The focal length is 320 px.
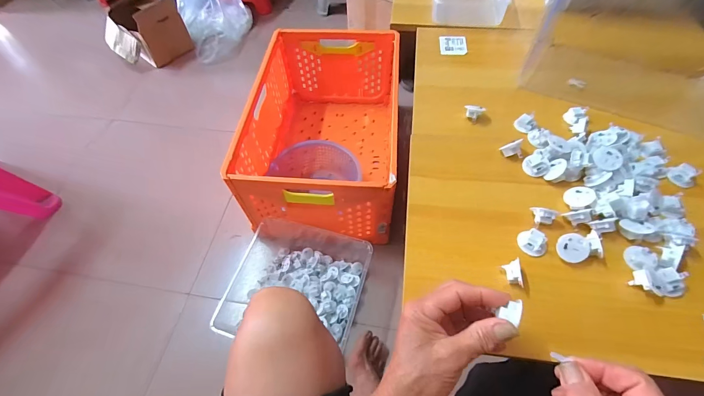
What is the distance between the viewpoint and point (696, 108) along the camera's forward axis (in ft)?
1.66

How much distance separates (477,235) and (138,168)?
1.37 meters

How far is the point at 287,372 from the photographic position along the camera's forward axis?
32.4 cm

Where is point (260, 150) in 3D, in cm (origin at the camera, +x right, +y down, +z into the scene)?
(-26.4, -13.7, 93.7)

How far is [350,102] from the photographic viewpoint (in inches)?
48.93

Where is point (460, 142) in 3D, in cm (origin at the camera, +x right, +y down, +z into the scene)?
(16.5, -8.4, 49.0)

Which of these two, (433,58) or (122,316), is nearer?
(433,58)

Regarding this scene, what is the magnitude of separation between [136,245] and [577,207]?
1.43 meters

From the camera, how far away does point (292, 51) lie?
1118mm

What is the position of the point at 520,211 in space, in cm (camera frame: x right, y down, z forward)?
(21.8, 1.8, 42.0)

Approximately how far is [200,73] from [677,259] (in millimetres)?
1674

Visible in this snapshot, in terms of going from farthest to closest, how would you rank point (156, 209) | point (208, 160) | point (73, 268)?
point (208, 160)
point (156, 209)
point (73, 268)

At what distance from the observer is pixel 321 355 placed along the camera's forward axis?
0.35 metres

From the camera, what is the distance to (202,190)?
1.50 m

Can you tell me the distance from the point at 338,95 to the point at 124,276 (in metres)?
1.04

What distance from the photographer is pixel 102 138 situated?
1.24 m

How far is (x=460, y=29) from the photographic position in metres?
0.66

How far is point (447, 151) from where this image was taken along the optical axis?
482 millimetres

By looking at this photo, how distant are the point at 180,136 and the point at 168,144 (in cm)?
6.6

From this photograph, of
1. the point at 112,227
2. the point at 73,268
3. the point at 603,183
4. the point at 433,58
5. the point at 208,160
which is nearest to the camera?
the point at 603,183

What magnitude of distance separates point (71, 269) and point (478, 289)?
127.6 cm

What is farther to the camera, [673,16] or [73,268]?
[73,268]

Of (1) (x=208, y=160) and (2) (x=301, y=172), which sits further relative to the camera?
(1) (x=208, y=160)
